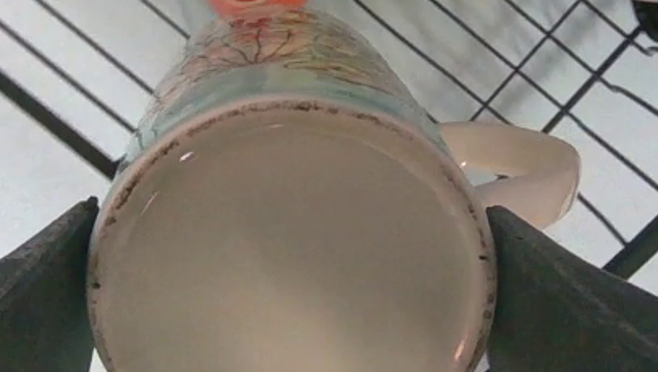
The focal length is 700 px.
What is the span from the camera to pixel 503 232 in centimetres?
12.8

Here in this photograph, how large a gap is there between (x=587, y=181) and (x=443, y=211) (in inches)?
13.64

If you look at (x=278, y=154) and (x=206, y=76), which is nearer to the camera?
(x=278, y=154)

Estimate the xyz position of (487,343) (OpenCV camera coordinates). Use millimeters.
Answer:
(29, 29, 131)

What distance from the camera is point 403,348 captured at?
0.129 meters

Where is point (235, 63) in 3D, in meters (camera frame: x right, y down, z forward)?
(-0.019, -0.025, 0.142)

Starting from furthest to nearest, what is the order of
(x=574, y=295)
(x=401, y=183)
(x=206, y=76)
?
(x=206, y=76) → (x=401, y=183) → (x=574, y=295)

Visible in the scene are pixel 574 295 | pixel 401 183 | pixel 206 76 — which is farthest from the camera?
pixel 206 76

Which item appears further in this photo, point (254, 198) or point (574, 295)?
point (254, 198)

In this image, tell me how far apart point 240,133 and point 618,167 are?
0.372 meters

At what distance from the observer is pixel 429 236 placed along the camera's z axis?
0.122 meters

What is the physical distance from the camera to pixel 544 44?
0.412m

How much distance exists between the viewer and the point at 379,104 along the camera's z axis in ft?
0.392

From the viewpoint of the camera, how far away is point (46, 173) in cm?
46.5

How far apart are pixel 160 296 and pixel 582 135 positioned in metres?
0.358

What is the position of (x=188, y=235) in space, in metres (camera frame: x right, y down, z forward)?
(-0.024, 0.008, 0.120)

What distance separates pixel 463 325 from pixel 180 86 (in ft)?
0.243

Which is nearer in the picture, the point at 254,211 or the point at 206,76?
the point at 254,211

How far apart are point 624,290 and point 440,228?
3.2 cm

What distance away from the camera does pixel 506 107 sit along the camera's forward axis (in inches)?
16.67

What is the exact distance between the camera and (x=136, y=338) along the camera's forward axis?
12.5cm

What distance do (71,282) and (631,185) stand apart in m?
0.395

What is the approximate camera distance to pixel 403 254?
4.83 inches
